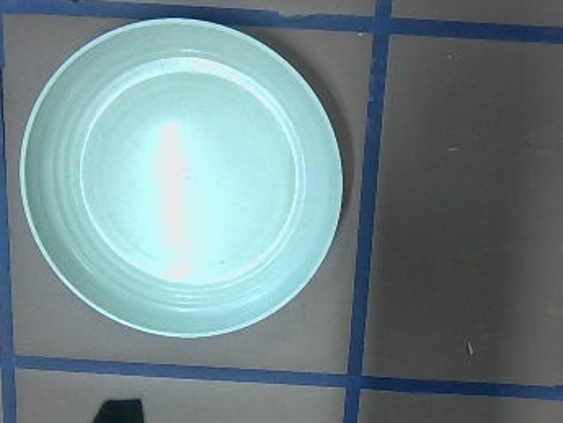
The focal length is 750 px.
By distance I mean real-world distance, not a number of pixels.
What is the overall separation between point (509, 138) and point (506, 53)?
53mm

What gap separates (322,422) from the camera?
0.51 meters

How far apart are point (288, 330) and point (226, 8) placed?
8.31 inches

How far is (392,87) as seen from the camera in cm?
47.6

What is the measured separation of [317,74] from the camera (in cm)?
47.7

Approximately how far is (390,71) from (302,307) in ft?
0.54

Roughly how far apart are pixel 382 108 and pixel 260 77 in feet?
0.26

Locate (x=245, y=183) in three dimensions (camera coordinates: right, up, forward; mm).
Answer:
(-23, 18, 488)

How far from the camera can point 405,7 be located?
0.47 meters

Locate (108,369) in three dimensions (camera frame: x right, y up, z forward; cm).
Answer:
(-11.7, -10.7, 51.5)

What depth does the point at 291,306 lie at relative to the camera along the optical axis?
0.50m

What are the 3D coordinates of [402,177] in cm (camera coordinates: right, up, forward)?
(7.8, 2.2, 48.4)

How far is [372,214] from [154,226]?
142 mm

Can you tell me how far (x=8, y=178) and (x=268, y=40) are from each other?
7.51 inches

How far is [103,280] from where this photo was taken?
0.50 meters

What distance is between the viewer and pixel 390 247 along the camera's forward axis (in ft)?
1.61

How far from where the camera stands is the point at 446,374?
501mm

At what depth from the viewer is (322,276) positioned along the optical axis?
49.7 cm
